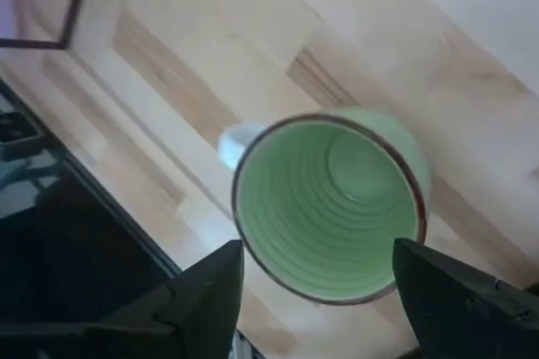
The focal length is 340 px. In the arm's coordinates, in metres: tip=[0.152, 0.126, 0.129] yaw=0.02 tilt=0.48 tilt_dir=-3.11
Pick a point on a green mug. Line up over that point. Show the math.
Green mug: at (365, 195)
Where the gripper would land: (390, 165)
Offset right in the picture ≈ -0.012 m
Offset up in the picture ≈ -0.020 m
Picture right, in the arm's axes = (cos(yaw), sin(yaw)) = (cos(0.02), sin(0.02)) = (1.000, 0.020)
Picture up, in the arm's axes = (-sin(yaw), cos(yaw)) = (-0.020, 1.000)
Move = offset right × picture right + offset up × picture up = -0.012 × (1.000, 0.020) + (-0.020) × (-0.020, 1.000) = (-0.012, -0.020) m
New position = tip + move = (0.152, 0.126) + (-0.012, -0.020) = (0.140, 0.106) m
Distance to move = √((-0.012)² + (-0.020)²) = 0.023 m
Lined up before the move (within 0.02 m)? 0.023 ≥ 0.02, so no
